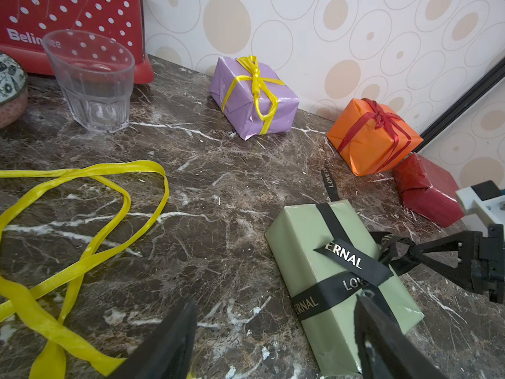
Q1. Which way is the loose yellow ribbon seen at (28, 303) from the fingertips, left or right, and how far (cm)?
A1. Approximately 19.0 cm to the left.

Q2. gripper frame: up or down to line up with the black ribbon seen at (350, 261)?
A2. Shift down.

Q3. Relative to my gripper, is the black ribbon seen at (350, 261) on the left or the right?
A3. Right!

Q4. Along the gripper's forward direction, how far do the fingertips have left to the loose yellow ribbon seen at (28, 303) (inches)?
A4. The loose yellow ribbon seen at (28, 303): 1.8 in.

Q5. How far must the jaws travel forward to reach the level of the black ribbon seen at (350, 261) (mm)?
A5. Approx. 124 mm.

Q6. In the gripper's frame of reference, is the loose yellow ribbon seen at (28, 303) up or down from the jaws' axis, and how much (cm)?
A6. It's 6.0 cm down in the gripper's frame.

